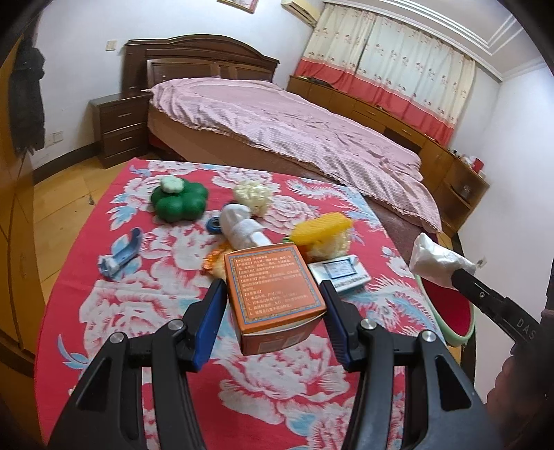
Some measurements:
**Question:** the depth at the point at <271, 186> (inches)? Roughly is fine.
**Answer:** Approximately 17 in.

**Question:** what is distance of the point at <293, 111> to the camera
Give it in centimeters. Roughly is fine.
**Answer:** Approximately 151 cm.

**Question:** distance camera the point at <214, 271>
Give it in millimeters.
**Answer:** Approximately 239 mm.

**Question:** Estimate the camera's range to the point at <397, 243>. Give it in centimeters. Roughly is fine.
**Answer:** Approximately 73 cm.

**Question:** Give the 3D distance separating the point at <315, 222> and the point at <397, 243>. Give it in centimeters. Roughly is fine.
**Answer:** Approximately 59 cm.

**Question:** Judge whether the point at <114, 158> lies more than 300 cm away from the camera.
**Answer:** No.

